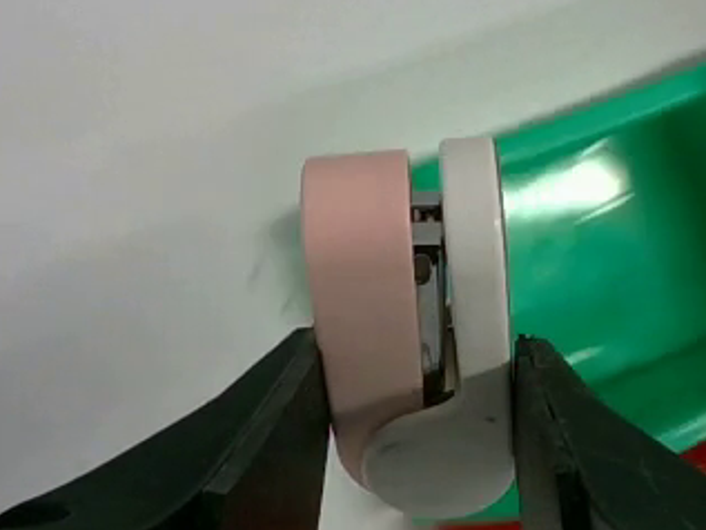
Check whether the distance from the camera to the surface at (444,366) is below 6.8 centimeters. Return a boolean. false
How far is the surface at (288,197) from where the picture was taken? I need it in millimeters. 343
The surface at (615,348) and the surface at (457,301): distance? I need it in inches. 9.7
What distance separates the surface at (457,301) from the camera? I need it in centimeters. 13.2
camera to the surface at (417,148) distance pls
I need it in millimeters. 349
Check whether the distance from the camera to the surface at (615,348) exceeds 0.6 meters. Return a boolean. false
